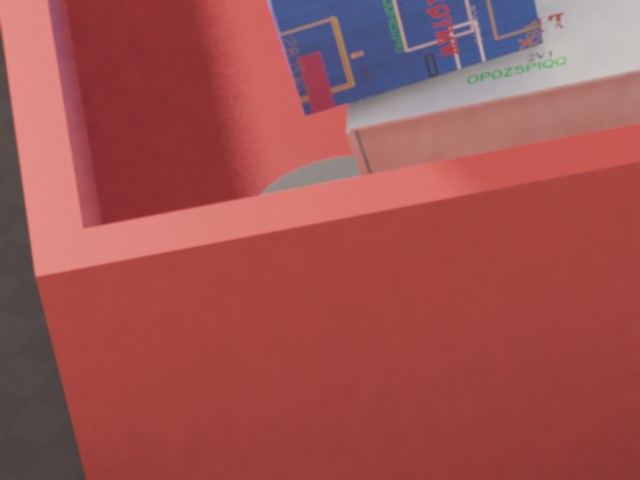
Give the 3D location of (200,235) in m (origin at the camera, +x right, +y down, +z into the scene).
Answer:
(-0.027, -0.001, 0.583)

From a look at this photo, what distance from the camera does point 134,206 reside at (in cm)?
75.8

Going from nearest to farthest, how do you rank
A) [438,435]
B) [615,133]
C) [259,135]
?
[615,133] < [438,435] < [259,135]

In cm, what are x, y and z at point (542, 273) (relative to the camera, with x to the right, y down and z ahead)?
(5.1, 0.8, 60.7)

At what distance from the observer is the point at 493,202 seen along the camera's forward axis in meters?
0.587

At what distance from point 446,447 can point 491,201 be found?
8.4 centimetres

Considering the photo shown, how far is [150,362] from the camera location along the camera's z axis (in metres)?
0.605

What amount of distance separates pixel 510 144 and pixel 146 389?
0.119m

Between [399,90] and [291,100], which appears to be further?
[291,100]

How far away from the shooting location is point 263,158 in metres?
0.766

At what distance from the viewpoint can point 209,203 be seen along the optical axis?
2.479 ft

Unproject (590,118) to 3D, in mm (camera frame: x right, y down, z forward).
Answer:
(68, -30, 658)

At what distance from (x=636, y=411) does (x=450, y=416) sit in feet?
0.157

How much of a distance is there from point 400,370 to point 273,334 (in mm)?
35

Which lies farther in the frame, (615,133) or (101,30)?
(101,30)

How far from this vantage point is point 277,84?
31.02 inches

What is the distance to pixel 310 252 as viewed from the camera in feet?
1.931

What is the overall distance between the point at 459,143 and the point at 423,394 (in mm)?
71

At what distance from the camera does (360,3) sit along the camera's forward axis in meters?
0.643

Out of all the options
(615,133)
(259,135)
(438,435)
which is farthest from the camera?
(259,135)

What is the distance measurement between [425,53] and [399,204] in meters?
0.084

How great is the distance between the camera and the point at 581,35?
663mm

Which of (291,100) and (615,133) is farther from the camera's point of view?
(291,100)
